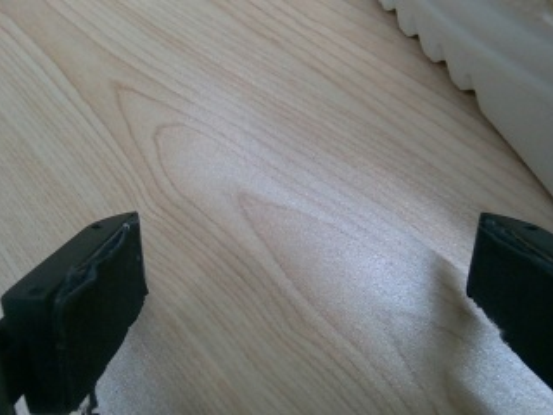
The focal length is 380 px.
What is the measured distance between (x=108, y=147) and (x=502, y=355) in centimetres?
14.0

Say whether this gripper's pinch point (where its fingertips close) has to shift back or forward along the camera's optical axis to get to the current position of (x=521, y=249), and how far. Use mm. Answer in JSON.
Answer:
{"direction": "back", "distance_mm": 40}

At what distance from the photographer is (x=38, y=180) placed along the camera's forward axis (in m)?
0.132

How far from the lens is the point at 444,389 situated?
9.7cm

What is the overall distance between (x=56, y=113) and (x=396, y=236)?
5.25 inches

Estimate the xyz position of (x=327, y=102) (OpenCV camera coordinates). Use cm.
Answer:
(1.8, -3.8, 13.6)

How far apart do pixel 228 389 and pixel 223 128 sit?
85mm

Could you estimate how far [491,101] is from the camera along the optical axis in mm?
121

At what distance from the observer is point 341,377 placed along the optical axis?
10.0cm

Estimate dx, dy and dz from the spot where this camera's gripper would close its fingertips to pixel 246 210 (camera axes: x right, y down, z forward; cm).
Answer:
(-1.7, -0.6, 0.9)

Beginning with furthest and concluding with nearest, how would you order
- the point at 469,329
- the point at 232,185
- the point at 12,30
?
the point at 12,30 → the point at 232,185 → the point at 469,329

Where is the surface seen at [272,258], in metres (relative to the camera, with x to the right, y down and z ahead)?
(-0.001, 0.015, 0.114)

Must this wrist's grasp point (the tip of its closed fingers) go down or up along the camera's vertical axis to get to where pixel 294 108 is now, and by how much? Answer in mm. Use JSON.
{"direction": "up", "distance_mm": 42}

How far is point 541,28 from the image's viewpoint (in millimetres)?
99

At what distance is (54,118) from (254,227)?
9.2cm

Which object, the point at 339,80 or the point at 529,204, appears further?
the point at 339,80

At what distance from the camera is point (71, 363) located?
62mm

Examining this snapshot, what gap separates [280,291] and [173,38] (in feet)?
0.374

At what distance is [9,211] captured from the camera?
0.128m

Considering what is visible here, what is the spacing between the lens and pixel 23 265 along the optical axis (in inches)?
4.71

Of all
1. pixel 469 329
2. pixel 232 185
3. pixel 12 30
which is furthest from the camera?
pixel 12 30

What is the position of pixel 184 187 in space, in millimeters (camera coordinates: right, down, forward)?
(-31, -7, 126)

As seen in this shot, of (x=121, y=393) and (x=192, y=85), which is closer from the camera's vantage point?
(x=121, y=393)

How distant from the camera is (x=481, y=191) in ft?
0.387

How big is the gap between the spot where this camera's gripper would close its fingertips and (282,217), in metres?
0.010

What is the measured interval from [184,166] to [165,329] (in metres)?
0.054

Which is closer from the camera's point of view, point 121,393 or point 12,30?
point 121,393
